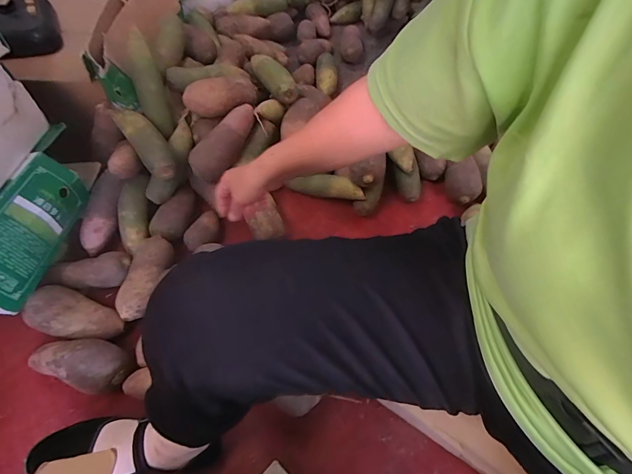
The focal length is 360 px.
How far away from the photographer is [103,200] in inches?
28.60

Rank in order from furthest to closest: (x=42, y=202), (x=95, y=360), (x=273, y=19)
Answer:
1. (x=273, y=19)
2. (x=42, y=202)
3. (x=95, y=360)

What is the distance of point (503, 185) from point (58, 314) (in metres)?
0.703

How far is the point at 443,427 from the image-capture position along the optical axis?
419 millimetres

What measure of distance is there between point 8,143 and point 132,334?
1.286 feet

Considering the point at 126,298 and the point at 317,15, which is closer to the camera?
the point at 126,298

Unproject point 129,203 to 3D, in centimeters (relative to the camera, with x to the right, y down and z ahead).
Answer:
(-38.1, -6.9, 72.7)

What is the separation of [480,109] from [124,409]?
67.9cm

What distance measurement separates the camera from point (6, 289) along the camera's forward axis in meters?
0.585

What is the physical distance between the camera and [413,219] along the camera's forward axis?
789mm

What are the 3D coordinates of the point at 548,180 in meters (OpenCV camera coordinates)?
(0.135, -0.033, 0.207)

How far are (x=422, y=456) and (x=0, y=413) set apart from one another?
2.304 ft

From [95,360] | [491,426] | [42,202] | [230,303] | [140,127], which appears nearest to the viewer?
[230,303]

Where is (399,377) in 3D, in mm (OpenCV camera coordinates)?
(71, 121, 306)

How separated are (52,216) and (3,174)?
96mm

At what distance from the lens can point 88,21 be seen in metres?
1.015

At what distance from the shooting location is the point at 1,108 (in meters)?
0.598

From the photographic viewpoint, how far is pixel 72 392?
2.009 feet

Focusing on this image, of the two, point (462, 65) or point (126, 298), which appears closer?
point (462, 65)

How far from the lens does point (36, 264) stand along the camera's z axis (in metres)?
0.628

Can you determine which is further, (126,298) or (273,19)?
(273,19)

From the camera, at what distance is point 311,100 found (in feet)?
2.581

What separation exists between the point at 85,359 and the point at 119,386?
7.4cm
